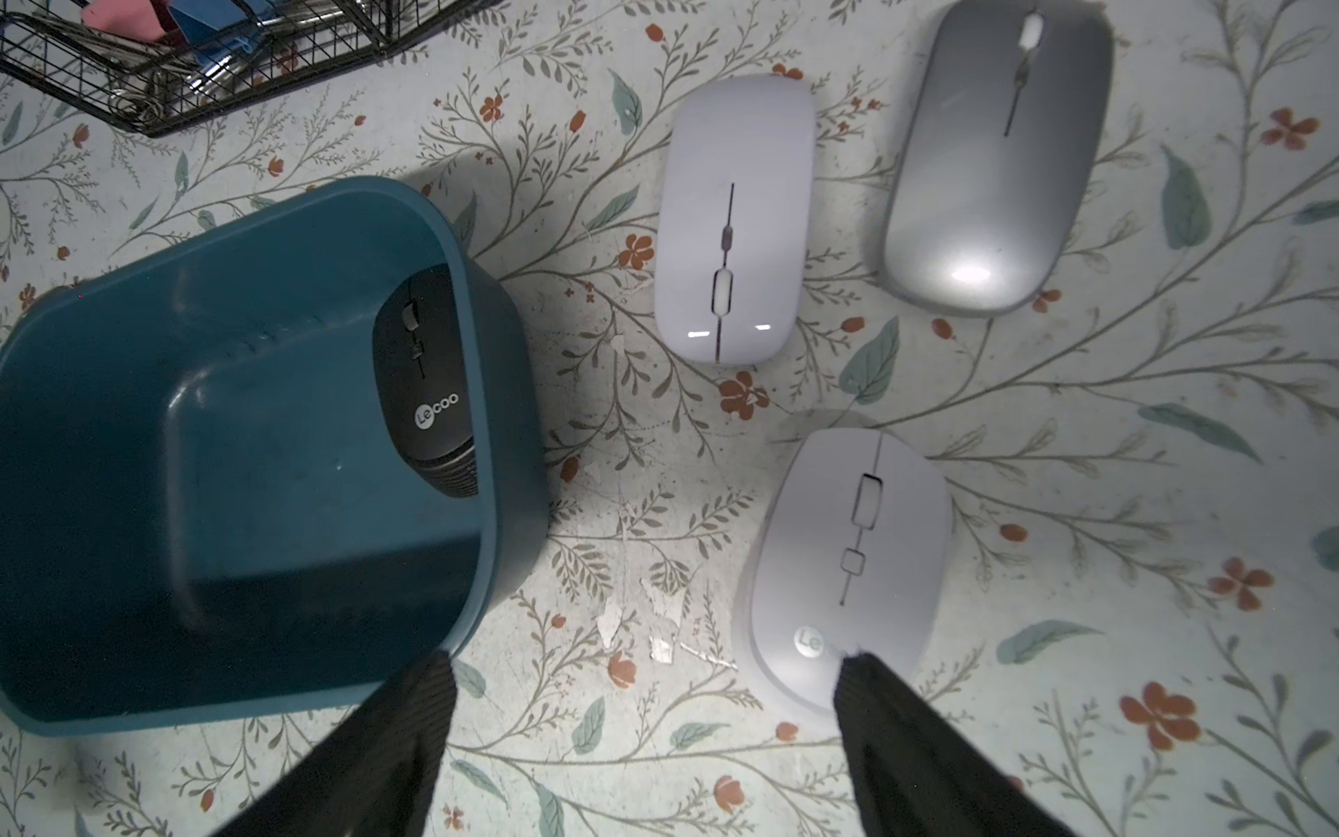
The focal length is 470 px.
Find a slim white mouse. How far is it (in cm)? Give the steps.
Position in the image: (741, 146)
Endpoints: (720, 363), (747, 76)
Span in pixels = √((747 − 720)² + (363 − 76)²) = 288 px
Actual span ≈ 11.0 cm
Distance = focal length × actual span ÷ span in pixels = 470 × 11.0 ÷ 288 = 18.0 cm
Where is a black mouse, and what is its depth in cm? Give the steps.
Position in the image: (415, 329)
Endpoints: (408, 278), (434, 486)
Span in pixels = √((434 − 408)² + (486 − 278)²) = 210 px
Actual span ≈ 8.4 cm
Distance = focal length × actual span ÷ span in pixels = 470 × 8.4 ÷ 210 = 18.8 cm
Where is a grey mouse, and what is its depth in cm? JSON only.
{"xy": [1011, 109], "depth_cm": 15.6}
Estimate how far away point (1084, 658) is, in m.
0.159
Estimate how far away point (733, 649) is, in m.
0.176
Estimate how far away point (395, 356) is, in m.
0.200
